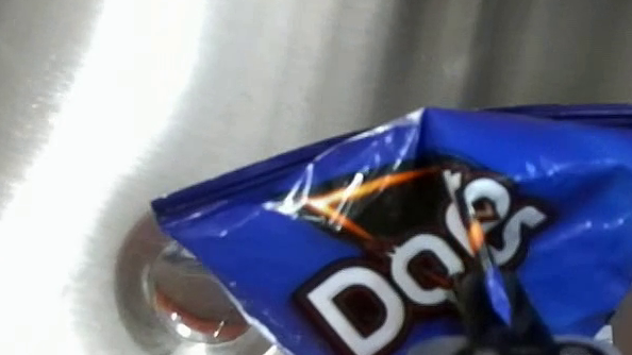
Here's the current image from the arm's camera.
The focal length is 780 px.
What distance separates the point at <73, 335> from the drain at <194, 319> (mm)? approximately 48 millimetres
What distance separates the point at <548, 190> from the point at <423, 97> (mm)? approximately 115 millimetres
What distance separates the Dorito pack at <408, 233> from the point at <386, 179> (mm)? approximately 12 millimetres
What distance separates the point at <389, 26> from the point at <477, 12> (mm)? approximately 29 millimetres
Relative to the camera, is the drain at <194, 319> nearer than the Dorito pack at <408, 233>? no
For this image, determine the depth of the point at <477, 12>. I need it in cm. approximately 26.1 centimetres
